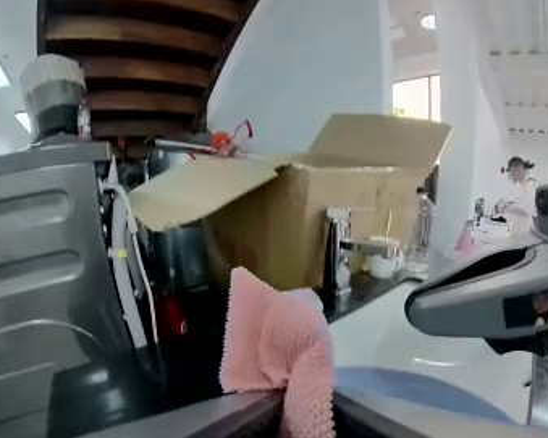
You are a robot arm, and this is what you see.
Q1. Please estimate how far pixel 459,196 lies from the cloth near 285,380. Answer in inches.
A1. Somewhere around 71.5 inches.

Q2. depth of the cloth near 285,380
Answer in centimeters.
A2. 9.4 centimeters or so.

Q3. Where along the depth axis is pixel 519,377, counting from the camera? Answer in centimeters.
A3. It's about 18.4 centimeters away.

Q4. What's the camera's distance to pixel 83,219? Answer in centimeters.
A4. Roughly 34.9 centimeters from the viewpoint.

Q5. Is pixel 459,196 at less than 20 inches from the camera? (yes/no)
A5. No

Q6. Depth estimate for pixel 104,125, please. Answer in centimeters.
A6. Looks like 176.9 centimeters.

